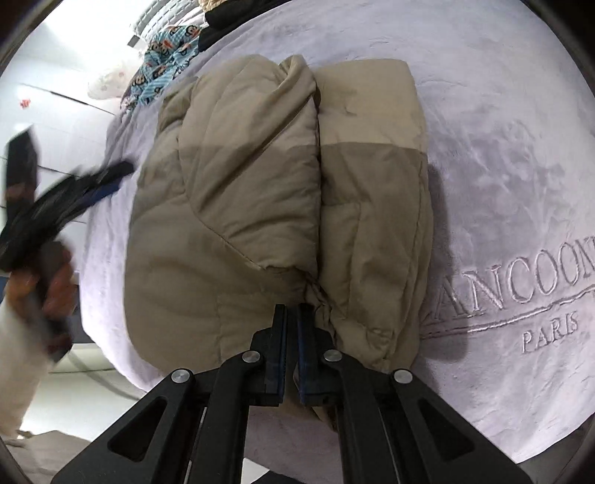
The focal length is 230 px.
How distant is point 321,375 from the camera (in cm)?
6.6

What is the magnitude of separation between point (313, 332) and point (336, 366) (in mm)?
21

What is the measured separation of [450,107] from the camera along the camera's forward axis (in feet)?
0.454

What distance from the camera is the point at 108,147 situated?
2.571ft

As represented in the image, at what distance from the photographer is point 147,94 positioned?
1.776 feet

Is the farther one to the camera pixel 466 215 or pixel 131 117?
pixel 131 117

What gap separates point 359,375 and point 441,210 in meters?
0.149

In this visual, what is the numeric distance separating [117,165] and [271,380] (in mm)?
239

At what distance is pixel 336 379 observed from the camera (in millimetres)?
64

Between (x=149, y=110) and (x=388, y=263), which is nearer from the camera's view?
(x=388, y=263)

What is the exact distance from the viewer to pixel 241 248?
117 millimetres

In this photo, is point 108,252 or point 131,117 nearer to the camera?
point 108,252

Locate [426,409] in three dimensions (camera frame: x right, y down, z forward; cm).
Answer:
(3.9, 4.5, 4.7)

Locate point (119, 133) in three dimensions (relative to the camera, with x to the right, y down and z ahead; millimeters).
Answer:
(-792, -557, 730)

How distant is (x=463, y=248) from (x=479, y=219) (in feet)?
0.091

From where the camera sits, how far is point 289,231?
0.365ft

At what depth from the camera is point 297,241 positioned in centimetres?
11.0
